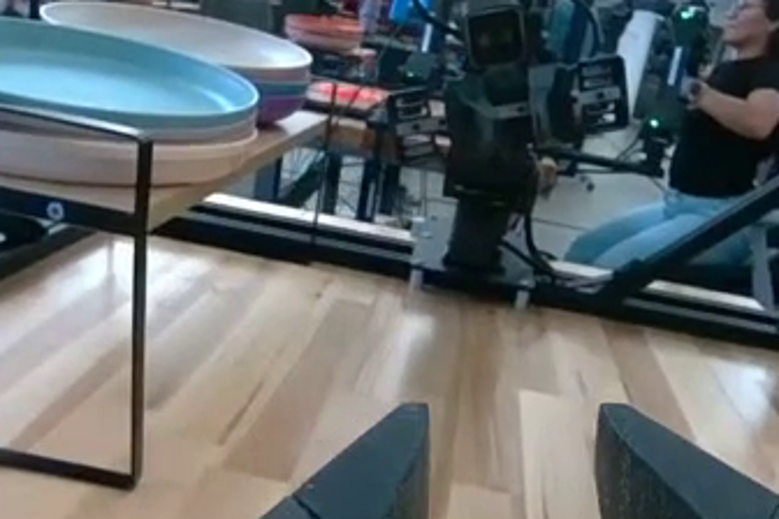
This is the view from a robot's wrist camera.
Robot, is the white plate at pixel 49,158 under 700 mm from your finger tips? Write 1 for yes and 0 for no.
1
